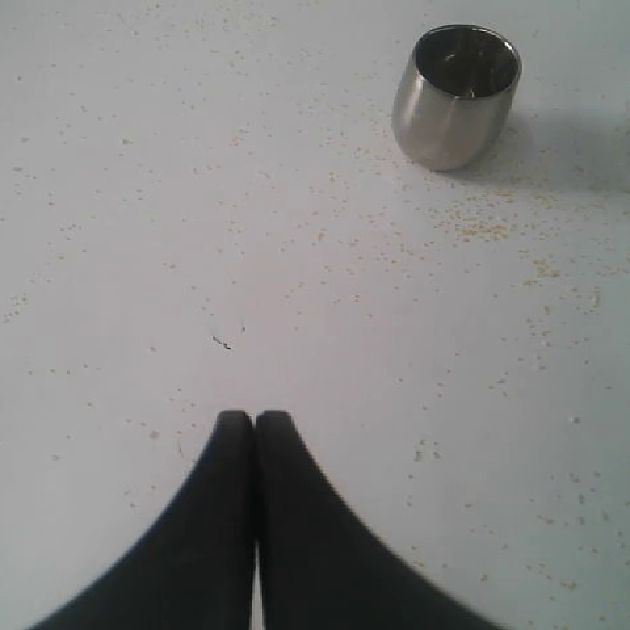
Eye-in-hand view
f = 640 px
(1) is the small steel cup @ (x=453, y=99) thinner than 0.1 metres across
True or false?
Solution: true
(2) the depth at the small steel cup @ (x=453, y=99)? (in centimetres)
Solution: 39.0
